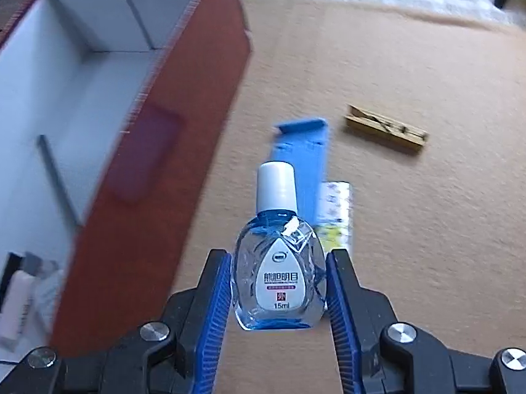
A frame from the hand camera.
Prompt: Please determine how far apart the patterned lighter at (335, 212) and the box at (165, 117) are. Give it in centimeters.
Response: 11.6

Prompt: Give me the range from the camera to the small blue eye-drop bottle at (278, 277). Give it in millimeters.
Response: 111

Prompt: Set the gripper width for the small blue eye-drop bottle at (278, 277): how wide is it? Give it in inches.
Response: 1.1

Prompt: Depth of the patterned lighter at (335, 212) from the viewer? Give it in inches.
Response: 9.2

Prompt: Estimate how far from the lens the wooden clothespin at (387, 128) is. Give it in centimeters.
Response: 25.2

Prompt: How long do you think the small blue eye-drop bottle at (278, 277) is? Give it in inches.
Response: 2.1

